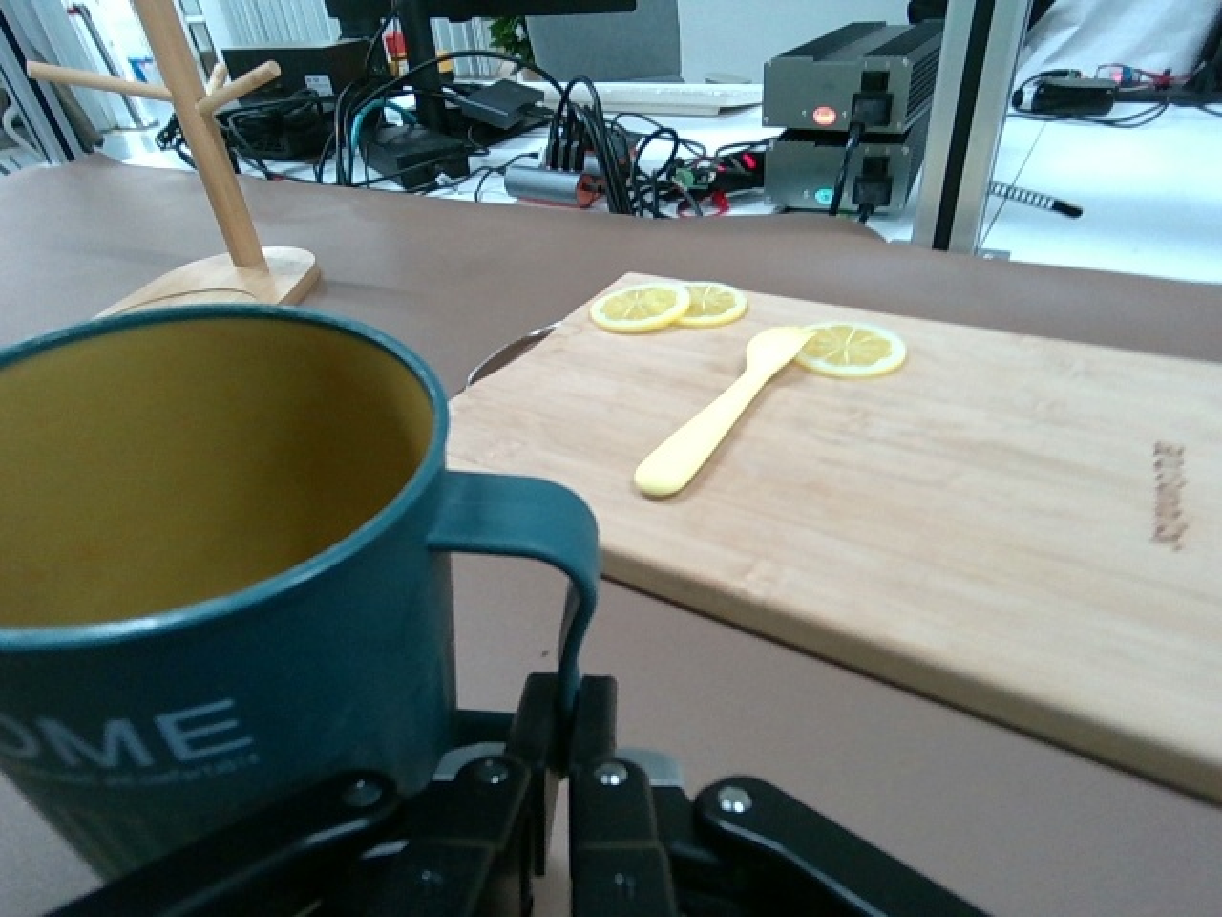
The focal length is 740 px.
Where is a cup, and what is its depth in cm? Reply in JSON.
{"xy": [235, 511], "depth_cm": 14.9}
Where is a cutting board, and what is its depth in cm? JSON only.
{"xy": [982, 526], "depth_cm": 27.1}
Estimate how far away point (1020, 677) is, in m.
0.217
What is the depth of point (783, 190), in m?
0.654
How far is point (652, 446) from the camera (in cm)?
32.7
